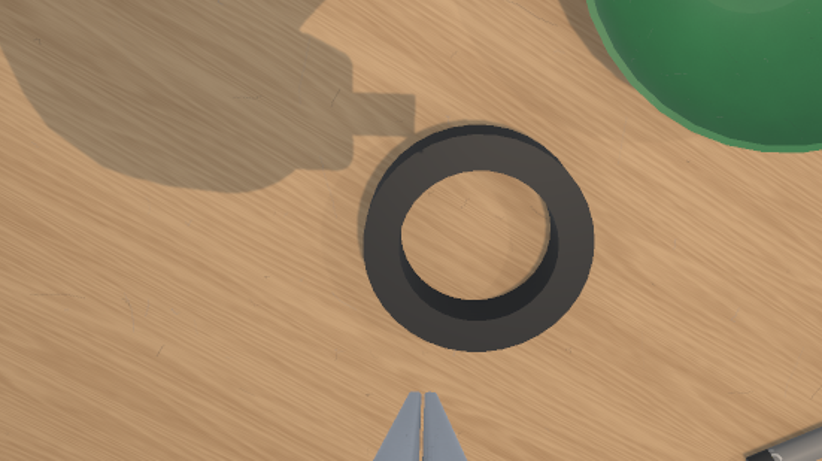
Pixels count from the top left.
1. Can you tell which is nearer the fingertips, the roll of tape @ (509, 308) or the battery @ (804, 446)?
the roll of tape
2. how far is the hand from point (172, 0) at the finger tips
around 25.0 centimeters
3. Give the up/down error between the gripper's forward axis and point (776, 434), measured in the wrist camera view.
15.8 centimeters down
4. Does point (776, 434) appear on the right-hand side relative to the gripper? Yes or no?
yes
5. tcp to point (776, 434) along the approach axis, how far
around 20.6 centimeters
